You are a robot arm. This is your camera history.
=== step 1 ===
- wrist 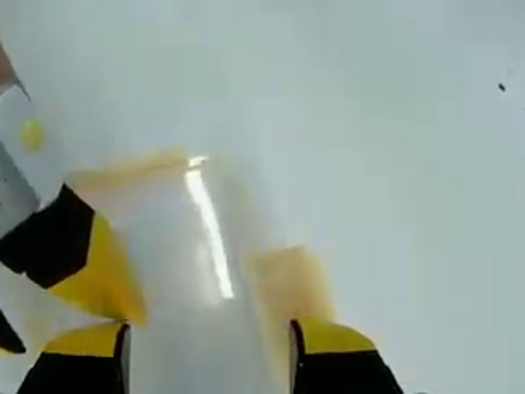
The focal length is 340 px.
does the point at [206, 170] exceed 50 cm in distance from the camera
No

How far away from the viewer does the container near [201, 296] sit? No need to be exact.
20 cm

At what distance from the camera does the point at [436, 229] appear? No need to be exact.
23 cm

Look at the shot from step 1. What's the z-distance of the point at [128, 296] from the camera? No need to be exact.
10 cm

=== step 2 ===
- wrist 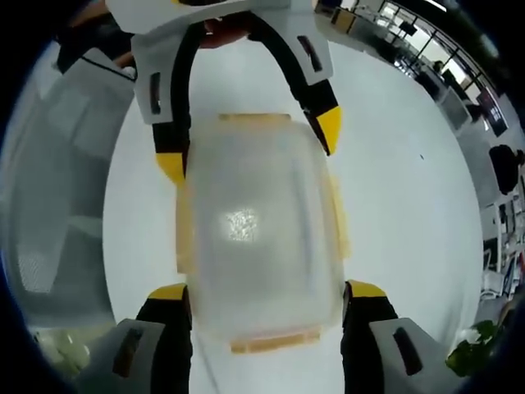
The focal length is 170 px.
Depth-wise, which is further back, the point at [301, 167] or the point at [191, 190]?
The point at [301, 167]

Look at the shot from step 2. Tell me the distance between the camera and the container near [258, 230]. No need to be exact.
15 cm

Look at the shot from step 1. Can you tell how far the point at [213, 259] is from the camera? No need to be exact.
21 cm

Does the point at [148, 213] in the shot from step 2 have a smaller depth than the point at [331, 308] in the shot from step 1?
Yes

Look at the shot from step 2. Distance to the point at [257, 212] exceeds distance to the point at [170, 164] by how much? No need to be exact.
4 cm

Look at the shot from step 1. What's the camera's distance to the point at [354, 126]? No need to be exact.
25 cm

